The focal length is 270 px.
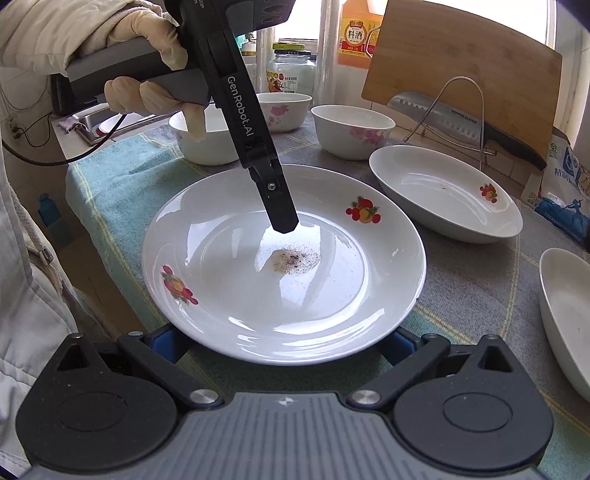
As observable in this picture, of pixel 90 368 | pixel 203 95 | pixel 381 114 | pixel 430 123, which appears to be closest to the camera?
pixel 90 368

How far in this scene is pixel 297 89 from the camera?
0.528 m

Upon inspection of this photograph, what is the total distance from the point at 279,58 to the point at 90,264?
1.445 meters

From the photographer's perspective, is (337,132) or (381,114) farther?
(381,114)

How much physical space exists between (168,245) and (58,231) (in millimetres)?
1856

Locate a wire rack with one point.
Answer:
(460, 114)

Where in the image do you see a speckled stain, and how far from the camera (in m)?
[284,266], 0.168 m

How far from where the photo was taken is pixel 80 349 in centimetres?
7.1

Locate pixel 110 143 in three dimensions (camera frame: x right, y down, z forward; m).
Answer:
(-0.327, -0.204, 0.406)

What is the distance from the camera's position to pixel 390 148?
0.297m

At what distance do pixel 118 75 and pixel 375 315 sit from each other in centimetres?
23.3

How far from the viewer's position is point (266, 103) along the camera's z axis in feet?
1.134

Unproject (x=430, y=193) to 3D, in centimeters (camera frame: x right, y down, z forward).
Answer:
(16.5, -6.8, 27.6)

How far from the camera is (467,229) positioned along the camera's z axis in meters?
0.180

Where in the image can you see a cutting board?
(460, 62)

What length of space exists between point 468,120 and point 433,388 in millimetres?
458

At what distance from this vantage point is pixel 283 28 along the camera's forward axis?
0.676 meters

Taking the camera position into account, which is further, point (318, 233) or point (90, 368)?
point (318, 233)

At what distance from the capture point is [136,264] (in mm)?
185

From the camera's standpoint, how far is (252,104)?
0.399ft
